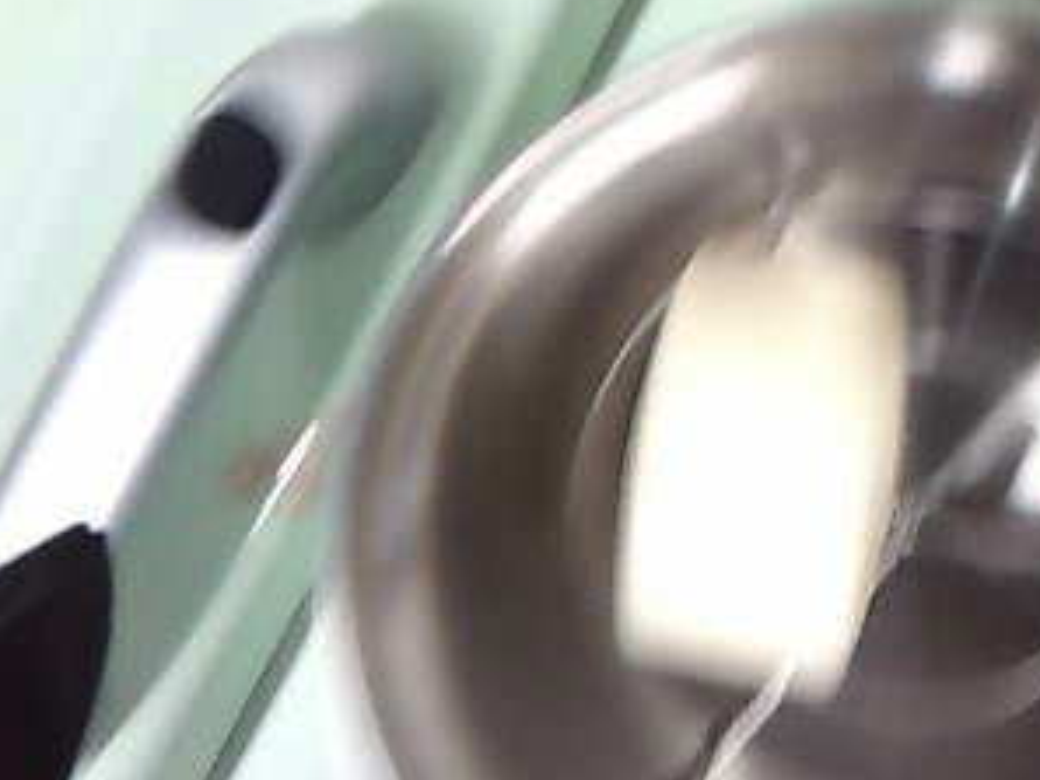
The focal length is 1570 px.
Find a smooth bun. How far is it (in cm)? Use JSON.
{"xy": [754, 449], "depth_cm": 21.1}
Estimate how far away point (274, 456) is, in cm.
27.0
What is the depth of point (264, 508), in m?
0.272
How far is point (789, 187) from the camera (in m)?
0.221
